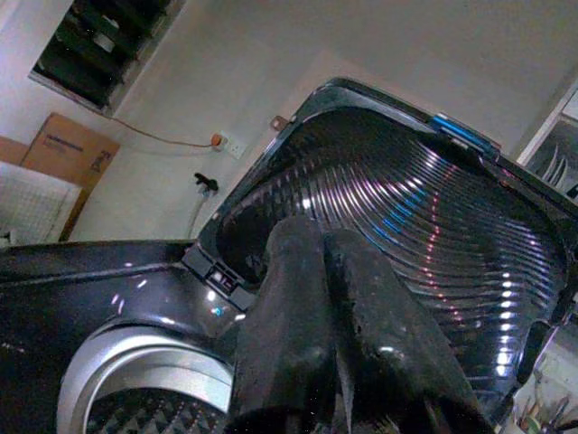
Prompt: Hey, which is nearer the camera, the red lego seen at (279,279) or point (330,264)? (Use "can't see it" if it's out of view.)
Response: can't see it

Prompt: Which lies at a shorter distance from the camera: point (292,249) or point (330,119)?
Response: point (292,249)

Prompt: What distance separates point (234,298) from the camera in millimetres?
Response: 557

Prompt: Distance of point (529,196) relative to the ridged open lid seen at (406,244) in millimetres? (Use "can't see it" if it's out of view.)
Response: 193

